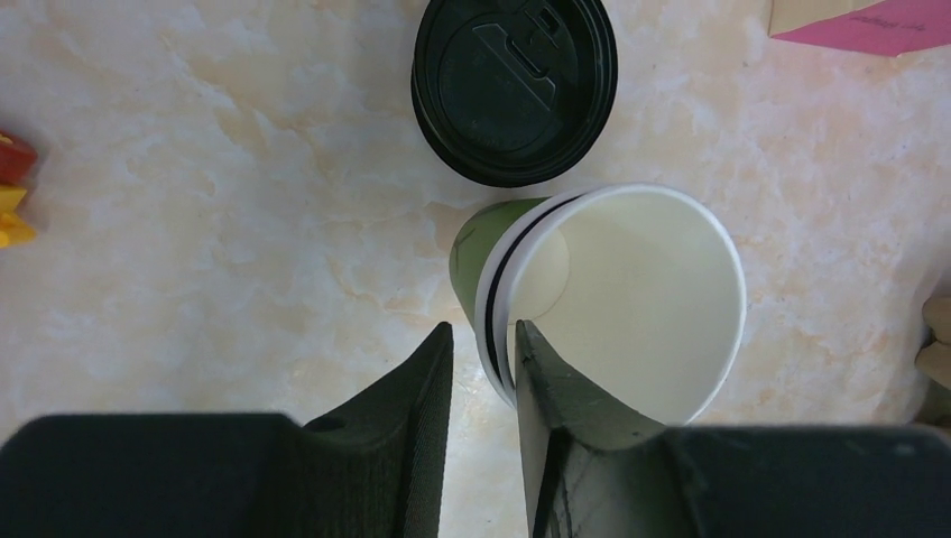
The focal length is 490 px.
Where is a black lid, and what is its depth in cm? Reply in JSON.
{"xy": [516, 56], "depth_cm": 21.3}
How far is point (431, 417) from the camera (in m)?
0.096
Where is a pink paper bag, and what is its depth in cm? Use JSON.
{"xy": [876, 27], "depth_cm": 26.9}
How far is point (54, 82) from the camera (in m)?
0.199
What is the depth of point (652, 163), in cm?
28.6
